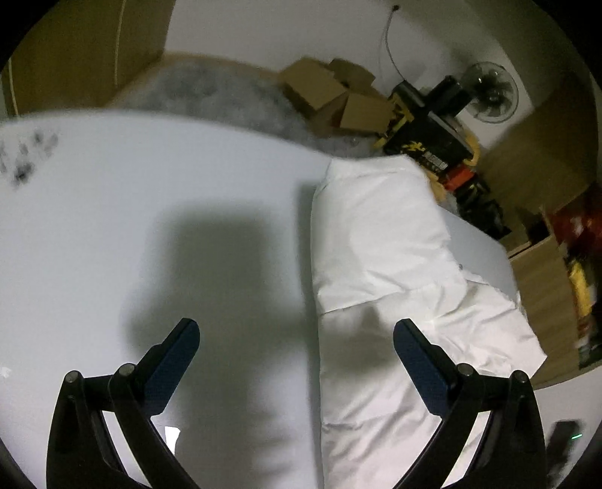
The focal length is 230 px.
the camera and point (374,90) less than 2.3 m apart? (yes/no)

yes

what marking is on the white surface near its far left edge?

dark smudgy spots

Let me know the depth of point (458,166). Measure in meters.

1.318 m

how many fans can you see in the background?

there's one small fan.

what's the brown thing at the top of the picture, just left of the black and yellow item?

it's an open cardboard box.

